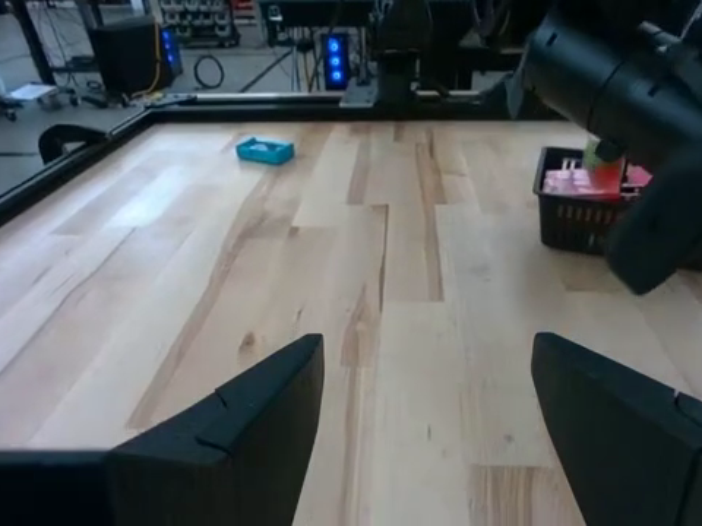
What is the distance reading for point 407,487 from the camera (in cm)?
20.7

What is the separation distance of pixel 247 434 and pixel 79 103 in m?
4.661

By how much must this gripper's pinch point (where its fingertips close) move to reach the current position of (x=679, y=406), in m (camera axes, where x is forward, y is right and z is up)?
(-0.043, 0.030, -0.001)

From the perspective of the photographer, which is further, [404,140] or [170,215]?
[404,140]

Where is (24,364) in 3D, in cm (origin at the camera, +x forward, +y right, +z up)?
(30.0, -19.7, -6.2)

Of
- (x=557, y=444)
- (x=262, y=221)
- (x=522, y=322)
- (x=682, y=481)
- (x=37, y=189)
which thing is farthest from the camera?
(x=37, y=189)

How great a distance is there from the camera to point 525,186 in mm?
491

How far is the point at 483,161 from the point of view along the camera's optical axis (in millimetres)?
554

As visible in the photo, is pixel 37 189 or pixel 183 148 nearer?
pixel 37 189

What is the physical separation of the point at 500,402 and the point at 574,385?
16.9 centimetres

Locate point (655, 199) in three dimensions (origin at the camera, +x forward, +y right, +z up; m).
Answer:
(0.155, 0.105, 0.022)

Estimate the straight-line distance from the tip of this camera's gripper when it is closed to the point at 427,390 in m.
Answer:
0.154

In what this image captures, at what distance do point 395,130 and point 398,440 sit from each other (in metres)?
0.519

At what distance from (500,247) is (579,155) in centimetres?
12.3

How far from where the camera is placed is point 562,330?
0.297 metres

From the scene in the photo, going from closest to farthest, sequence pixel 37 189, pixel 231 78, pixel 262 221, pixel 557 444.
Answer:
pixel 557 444 → pixel 262 221 → pixel 37 189 → pixel 231 78

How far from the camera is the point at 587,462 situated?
8.0 centimetres

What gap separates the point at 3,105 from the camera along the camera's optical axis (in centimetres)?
384.5

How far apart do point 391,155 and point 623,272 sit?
43.6 cm

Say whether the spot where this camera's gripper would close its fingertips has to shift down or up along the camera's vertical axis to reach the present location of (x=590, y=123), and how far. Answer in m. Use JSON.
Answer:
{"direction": "up", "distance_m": 0.092}

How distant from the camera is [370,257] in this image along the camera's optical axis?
1.272ft

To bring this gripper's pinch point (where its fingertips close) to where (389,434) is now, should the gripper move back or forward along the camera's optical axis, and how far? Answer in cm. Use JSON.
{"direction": "forward", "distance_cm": 12.3}

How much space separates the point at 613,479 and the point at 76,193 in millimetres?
587

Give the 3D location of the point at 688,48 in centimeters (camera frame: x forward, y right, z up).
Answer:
(19.1, 14.4, 9.2)

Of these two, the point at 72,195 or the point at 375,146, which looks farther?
the point at 375,146

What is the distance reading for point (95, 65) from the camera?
12.337 ft

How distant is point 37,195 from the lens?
0.526 metres
